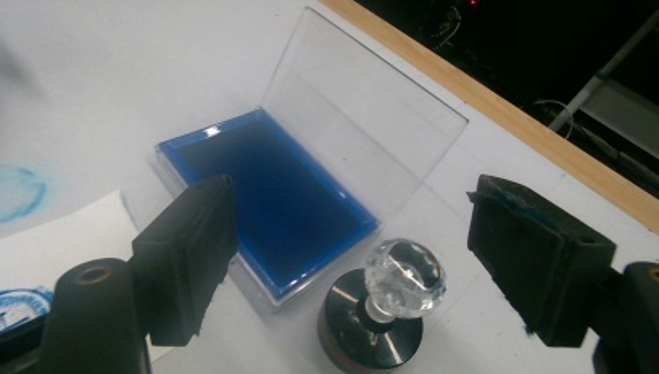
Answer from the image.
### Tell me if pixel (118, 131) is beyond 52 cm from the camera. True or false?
false

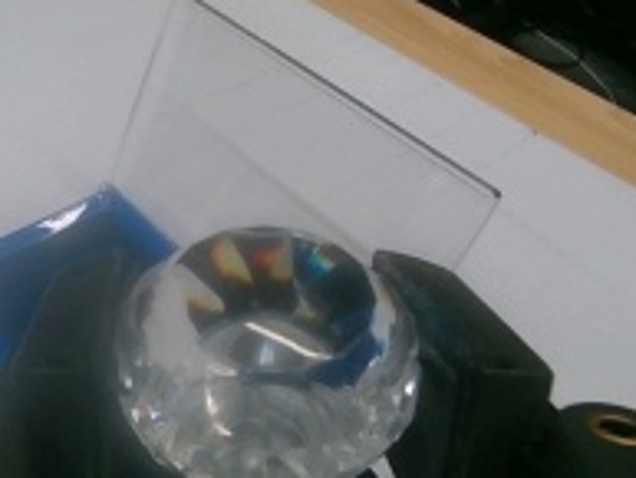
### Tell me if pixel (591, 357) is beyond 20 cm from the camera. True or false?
true

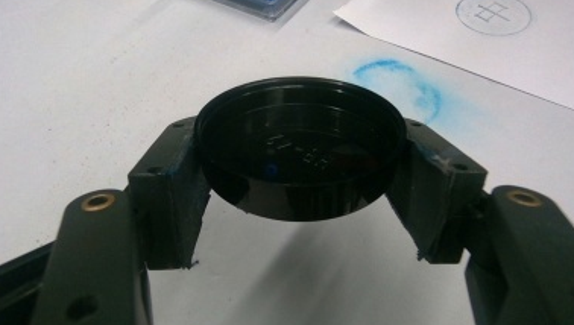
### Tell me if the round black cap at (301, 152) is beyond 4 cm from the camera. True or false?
true

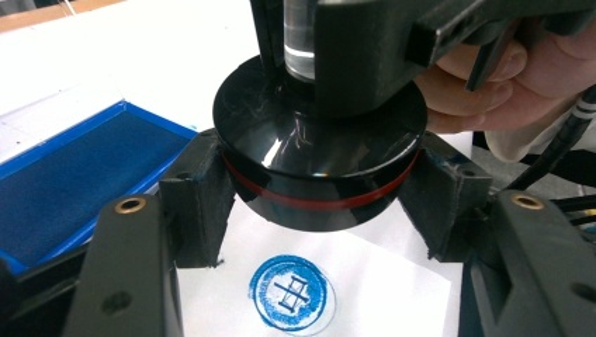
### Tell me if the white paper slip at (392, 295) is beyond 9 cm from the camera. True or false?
true

